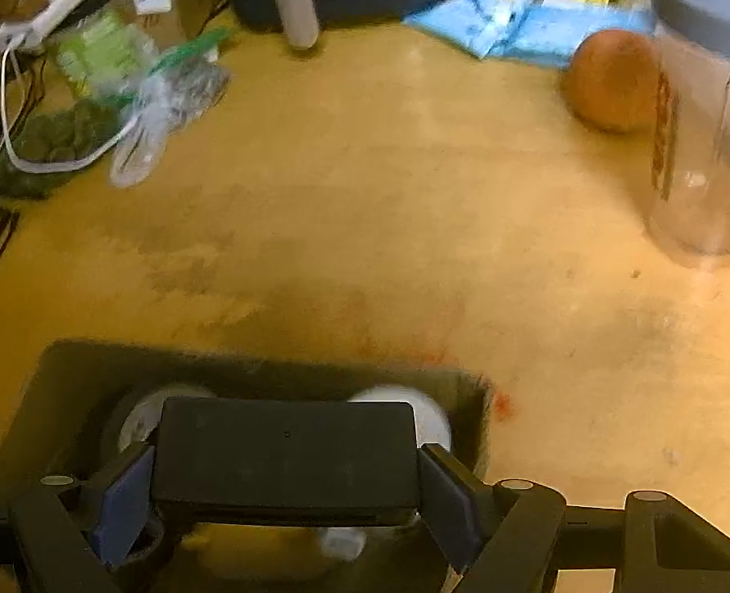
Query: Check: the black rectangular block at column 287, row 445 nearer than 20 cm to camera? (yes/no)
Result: yes
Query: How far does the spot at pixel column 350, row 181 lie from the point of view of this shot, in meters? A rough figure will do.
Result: ~0.45 m
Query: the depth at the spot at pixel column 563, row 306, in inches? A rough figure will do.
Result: ~14 in
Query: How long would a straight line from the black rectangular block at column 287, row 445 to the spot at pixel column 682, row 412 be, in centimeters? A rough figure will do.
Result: ~25 cm
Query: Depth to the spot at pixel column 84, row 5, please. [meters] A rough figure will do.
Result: ~0.55 m
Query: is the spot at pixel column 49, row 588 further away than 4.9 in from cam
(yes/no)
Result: no
